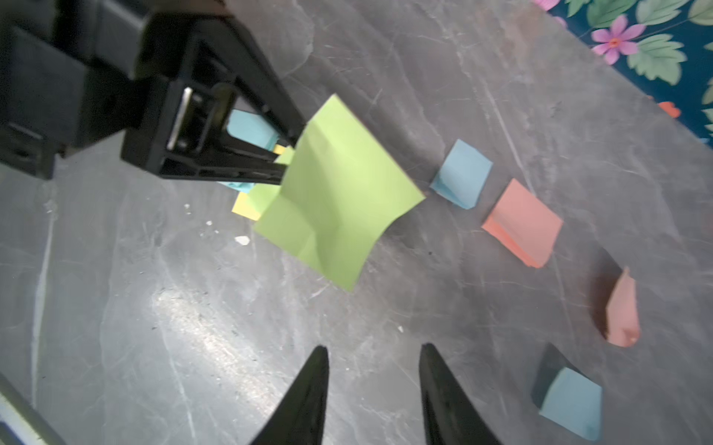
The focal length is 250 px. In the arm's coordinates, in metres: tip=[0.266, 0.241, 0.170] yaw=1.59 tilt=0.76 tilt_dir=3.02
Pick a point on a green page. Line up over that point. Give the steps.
Green page: at (335, 200)
Where the gripper would land: (347, 320)
Error right in the picture ≈ -0.016 m
Error up in the picture ≈ 0.068 m
Picture right, in the arm's axes = (cos(yaw), sin(yaw)) = (cos(1.59), sin(1.59)) = (-0.019, 1.000)
Picture up, in the arm's axes = (-sin(yaw), cos(yaw)) = (-1.000, -0.019)
Move = error right × picture right + error up × picture up = -0.016 × (-0.019, 1.000) + 0.068 × (-1.000, -0.019) = (-0.068, -0.017) m
Goal = tip + move = (0.266, 0.241) + (-0.068, -0.017) = (0.198, 0.224) m
Distance to move = √((-0.068)² + (-0.017)²) = 0.070 m
Already lined up (within 0.02 m)? 0.070 ≥ 0.02, so no
